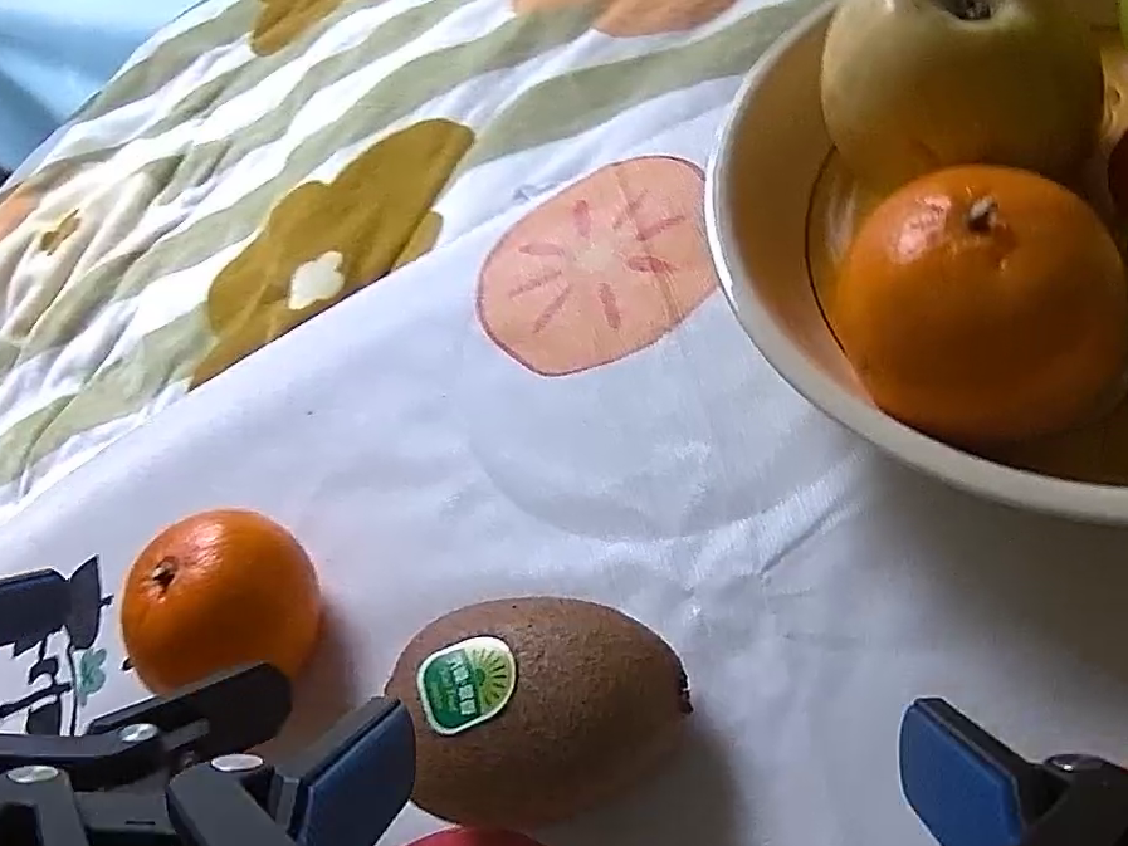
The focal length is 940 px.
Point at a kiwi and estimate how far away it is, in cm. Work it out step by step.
Pixel: (536, 703)
Edges: (515, 599), (569, 816)
Size in the image = √((569 − 515)² + (816 − 599)²) = 224 px
Actual size ≈ 4.5 cm
Distance from the camera = focal length × actual size ÷ size in the image = 940 × 4.5 ÷ 224 = 18.9 cm
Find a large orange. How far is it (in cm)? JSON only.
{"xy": [976, 299], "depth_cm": 16.0}
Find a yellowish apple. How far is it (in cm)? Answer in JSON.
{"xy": [955, 55], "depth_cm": 18.1}
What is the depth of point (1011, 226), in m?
0.159
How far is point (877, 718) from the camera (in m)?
0.182
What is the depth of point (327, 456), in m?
0.274
